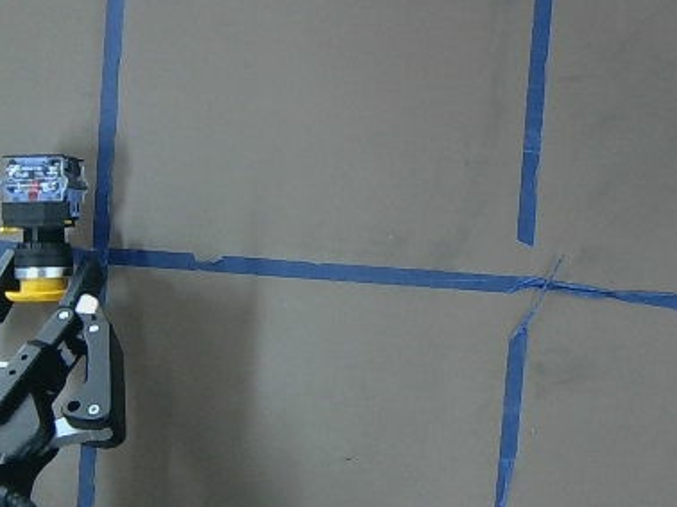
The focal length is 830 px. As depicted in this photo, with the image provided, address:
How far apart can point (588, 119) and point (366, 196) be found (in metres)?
0.13

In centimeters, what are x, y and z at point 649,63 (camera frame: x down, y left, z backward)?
(-10.6, -17.3, -44.9)

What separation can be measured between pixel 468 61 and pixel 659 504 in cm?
27.5

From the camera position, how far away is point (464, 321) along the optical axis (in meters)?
0.47

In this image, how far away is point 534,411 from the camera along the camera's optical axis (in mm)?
472

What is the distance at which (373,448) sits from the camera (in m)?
0.48

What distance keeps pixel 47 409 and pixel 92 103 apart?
182mm

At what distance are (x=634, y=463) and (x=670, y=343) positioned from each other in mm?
72

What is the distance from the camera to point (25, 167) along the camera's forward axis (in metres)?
0.45

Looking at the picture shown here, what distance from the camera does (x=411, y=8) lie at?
460mm

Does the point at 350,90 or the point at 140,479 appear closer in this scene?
the point at 350,90

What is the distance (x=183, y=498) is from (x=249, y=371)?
8.4 cm

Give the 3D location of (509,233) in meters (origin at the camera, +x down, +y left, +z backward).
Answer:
(-0.011, -0.097, -0.465)

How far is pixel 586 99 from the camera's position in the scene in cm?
45.4

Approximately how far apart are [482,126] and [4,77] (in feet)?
0.89

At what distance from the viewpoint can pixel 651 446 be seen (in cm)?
46.7

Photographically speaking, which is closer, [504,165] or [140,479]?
[504,165]

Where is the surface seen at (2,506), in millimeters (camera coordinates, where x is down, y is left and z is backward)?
(97, 129, -334)

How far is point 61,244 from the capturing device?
1.503 ft

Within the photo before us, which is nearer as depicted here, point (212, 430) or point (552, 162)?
point (552, 162)

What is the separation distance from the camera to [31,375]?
38.4 centimetres
